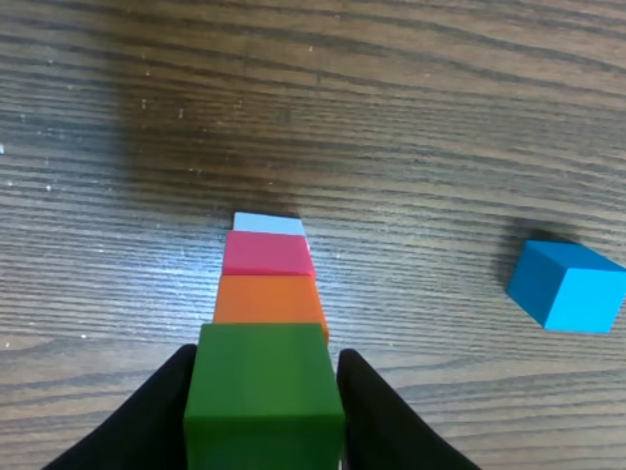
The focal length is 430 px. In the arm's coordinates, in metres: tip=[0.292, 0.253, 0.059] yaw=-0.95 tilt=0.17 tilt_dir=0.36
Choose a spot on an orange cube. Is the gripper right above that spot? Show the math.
Orange cube: at (260, 299)
Spot straight below the gripper: (266, 370)
Offset right in the image ~ -0.002 m
Offset up in the image ~ 0.013 m
Image right, in the arm's axes = (cos(yaw), sin(yaw)) = (cos(-0.95), sin(-0.95)) = (0.582, -0.813)
Image up, in the arm's axes = (-sin(yaw), cos(yaw)) = (0.813, 0.582)
Move = offset right * image right + offset up * image up = -0.002 * (0.582, -0.813) + 0.013 * (0.813, 0.582) = (0.009, 0.009) m
Goal = tip + move = (0.292, 0.253) + (0.009, 0.009) = (0.301, 0.262) m
Distance to move = sqrt(0.009**2 + 0.009**2) = 0.013 m
Lined up (within 0.02 m)? 0.013 < 0.02, so yes
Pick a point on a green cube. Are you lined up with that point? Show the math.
Green cube: at (262, 419)
Spot straight below the gripper: (266, 370)
Offset right in the image ~ -0.001 m
Offset up in the image ~ 0.011 m (as if seen from straight overhead; perspective puts the point's pixel below the landing spot)
Image right, in the arm's axes = (cos(yaw), sin(yaw)) = (cos(-0.95), sin(-0.95)) = (0.582, -0.813)
Image up, in the arm's axes = (-sin(yaw), cos(yaw)) = (0.813, 0.582)
Move = offset right * image right + offset up * image up = -0.001 * (0.582, -0.813) + 0.011 * (0.813, 0.582) = (0.008, 0.007) m
Goal = tip + move = (0.292, 0.253) + (0.008, 0.007) = (0.300, 0.260) m
Distance to move = sqrt(0.008**2 + 0.007**2) = 0.011 m
Lined up (within 0.02 m)? 0.011 < 0.02, so yes
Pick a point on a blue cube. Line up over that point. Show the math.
Blue cube: at (570, 285)
Spot straight below the gripper: (266, 370)
Offset right in the image ~ 0.111 m
Offset up in the image ~ -0.002 m
Image right, in the arm's axes = (cos(yaw), sin(yaw)) = (cos(-0.95), sin(-0.95)) = (0.582, -0.813)
Image up, in the arm's axes = (-sin(yaw), cos(yaw)) = (0.813, 0.582)
Move = offset right * image right + offset up * image up = 0.111 * (0.582, -0.813) + (-0.002) * (0.813, 0.582) = (0.063, -0.091) m
Goal = tip + move = (0.292, 0.253) + (0.063, -0.091) = (0.355, 0.162) m
Distance to move = sqrt(0.063**2 + (-0.091)**2) = 0.111 m
Already lined up (within 0.02 m)? 0.111 >= 0.02, so no
